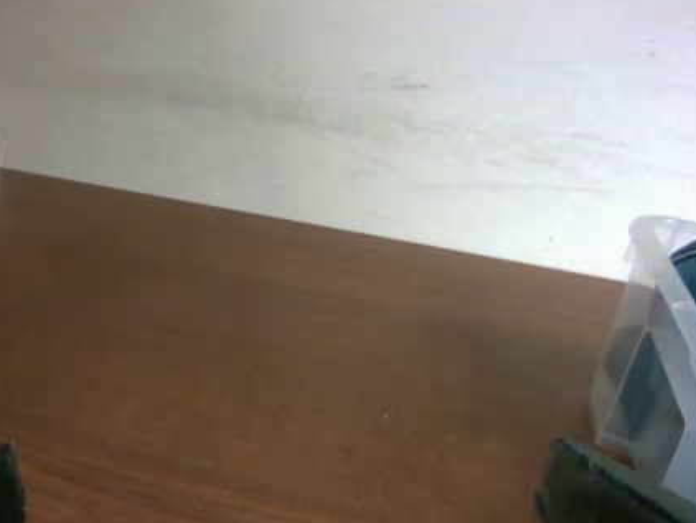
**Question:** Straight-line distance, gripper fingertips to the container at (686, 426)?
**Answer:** approximately 23.4 cm

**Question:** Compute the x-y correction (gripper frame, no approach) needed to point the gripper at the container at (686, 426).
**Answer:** right by 18.1 cm, then down by 9.2 cm

